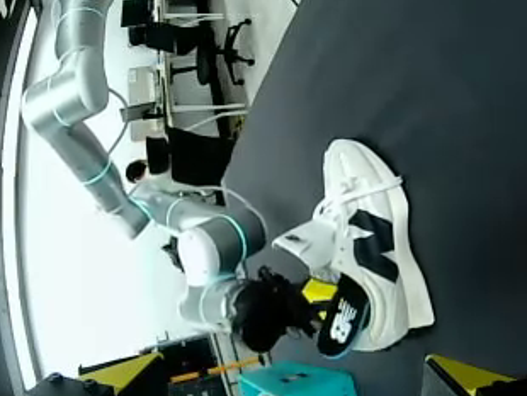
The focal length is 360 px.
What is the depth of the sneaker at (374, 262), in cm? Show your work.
True span ≈ 20.8 cm
Edges: (325, 194), (420, 325)
Span in pixels = √((420 − 325)² + (325 − 194)²) = 162 px
Distance = focal length × true span ÷ span in pixels = 360 × 20.8 ÷ 162 = 46.2 cm
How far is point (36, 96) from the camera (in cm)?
53.4
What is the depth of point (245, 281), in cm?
57.7
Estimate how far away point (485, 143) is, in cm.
32.0
